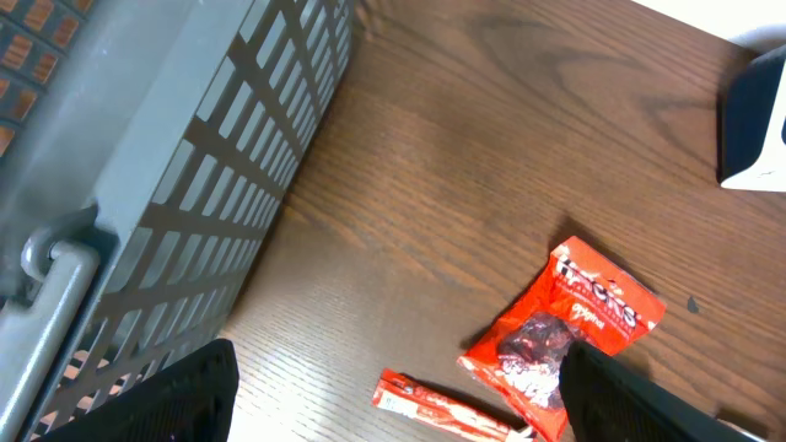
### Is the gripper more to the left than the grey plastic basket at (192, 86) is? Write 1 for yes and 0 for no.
0

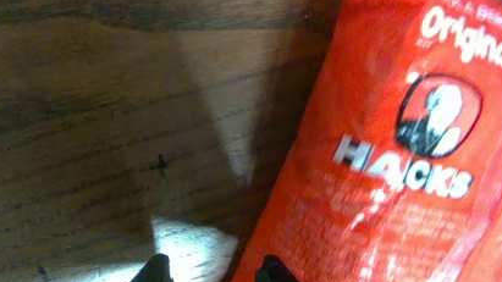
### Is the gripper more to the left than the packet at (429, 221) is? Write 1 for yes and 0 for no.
1

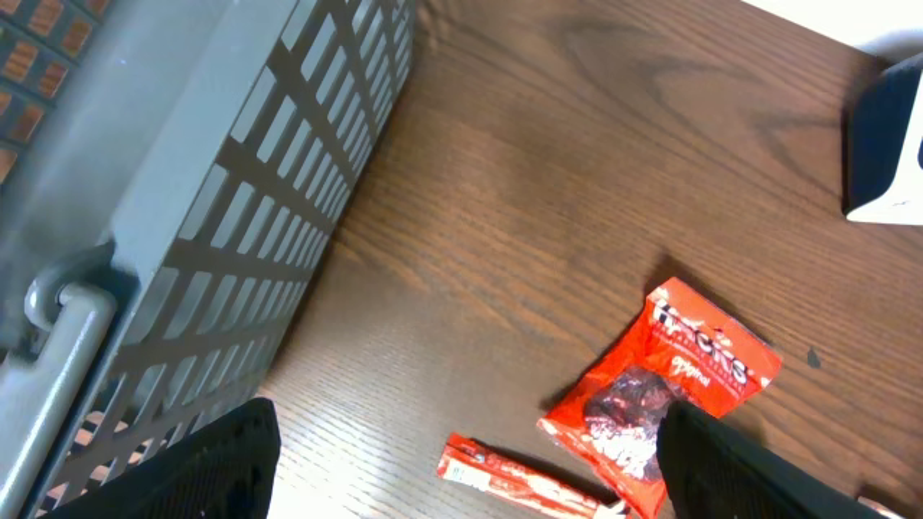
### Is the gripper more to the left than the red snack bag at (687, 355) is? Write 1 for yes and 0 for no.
1

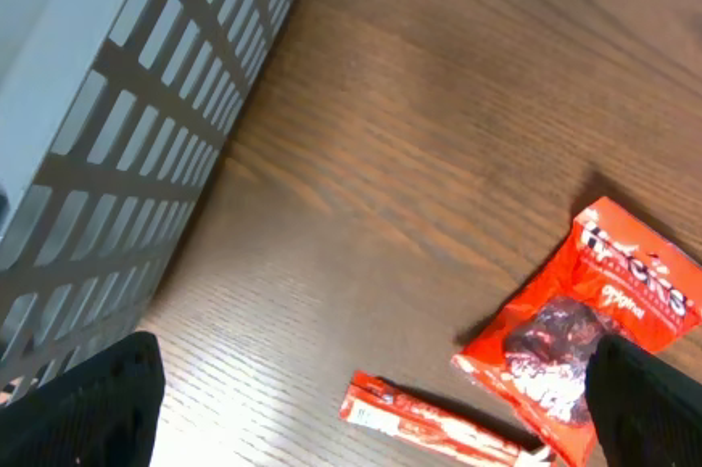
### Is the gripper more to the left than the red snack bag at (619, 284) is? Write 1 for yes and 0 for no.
1

